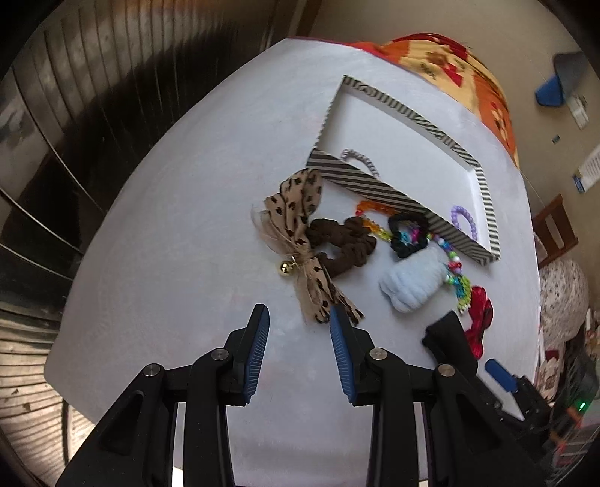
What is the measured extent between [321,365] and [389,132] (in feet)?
1.13

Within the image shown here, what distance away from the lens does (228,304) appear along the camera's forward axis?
18.1cm

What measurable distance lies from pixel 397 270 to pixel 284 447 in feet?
0.65

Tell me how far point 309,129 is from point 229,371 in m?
0.28

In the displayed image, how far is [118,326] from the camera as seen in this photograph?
0.478 feet

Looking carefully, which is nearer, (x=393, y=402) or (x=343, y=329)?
(x=393, y=402)

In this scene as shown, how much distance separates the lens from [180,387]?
0.207ft

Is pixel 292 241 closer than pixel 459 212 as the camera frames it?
Yes

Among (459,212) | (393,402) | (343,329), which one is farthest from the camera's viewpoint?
(459,212)

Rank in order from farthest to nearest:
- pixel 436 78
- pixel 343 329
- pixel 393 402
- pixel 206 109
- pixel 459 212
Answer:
pixel 436 78 > pixel 459 212 > pixel 206 109 > pixel 343 329 > pixel 393 402

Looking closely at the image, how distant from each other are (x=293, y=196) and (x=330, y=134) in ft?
0.48

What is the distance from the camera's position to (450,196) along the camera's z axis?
31.5 cm

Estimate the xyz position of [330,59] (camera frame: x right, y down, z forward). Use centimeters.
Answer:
(6.1, -38.0, 33.7)

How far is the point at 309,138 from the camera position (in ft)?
0.87

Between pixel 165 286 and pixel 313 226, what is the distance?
0.14 m

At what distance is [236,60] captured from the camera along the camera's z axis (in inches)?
15.84

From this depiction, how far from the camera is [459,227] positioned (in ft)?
0.98

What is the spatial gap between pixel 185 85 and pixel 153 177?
0.27 metres

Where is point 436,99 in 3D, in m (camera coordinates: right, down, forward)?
(0.302, -0.336, 0.362)

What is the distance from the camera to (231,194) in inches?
8.36

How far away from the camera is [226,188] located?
21.3cm

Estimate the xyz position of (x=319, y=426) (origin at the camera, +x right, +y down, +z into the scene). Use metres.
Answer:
(0.017, 0.159, 0.164)

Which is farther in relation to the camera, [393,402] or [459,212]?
[459,212]
